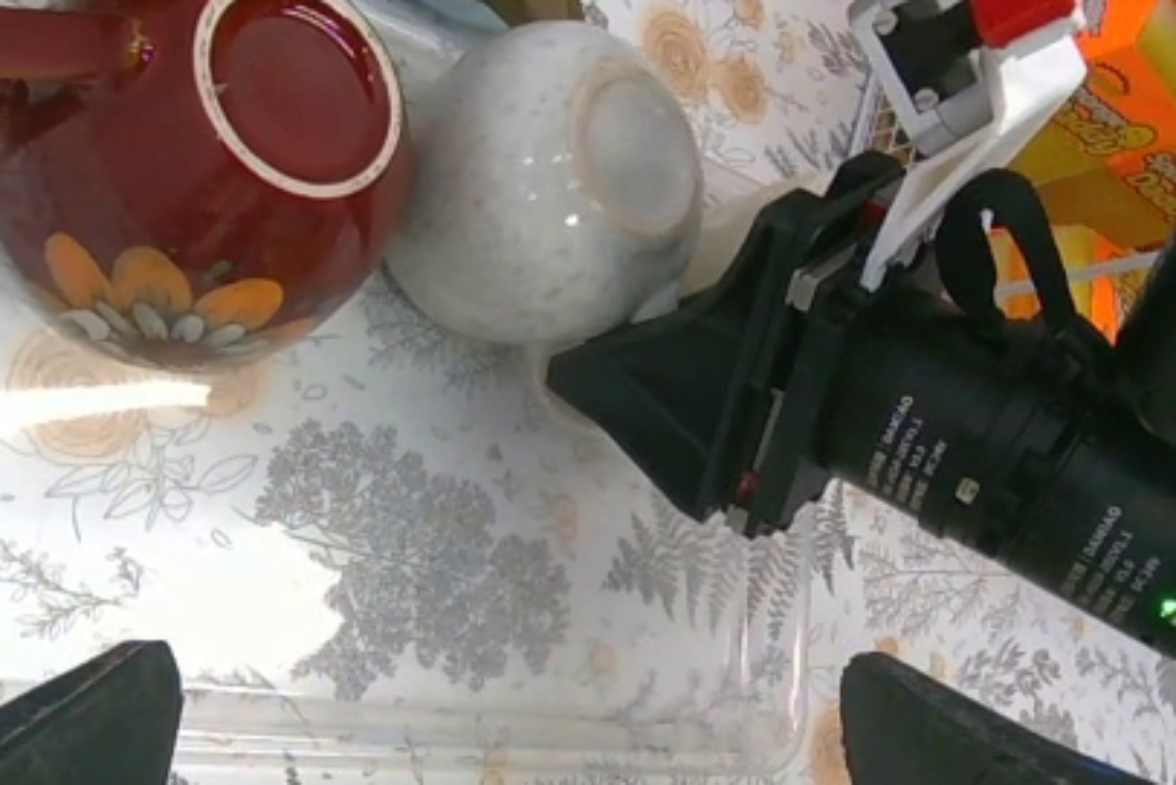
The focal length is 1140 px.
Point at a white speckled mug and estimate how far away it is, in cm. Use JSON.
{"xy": [554, 204], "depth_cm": 31.9}
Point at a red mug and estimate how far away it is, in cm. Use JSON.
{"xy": [186, 131], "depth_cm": 26.1}
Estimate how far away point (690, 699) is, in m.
0.464
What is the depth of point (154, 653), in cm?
14.4
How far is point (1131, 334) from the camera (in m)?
0.255
